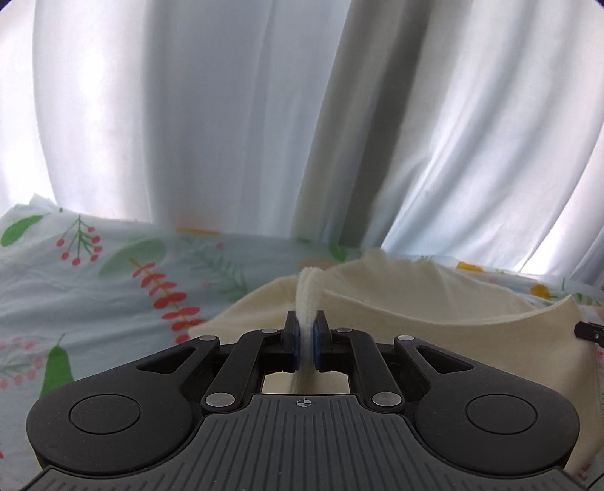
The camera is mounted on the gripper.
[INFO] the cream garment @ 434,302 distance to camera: 30.4 cm
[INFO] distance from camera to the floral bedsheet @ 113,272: 25.5 cm
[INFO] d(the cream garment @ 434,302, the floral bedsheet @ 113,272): 36.4 cm
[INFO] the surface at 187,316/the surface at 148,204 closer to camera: the surface at 187,316
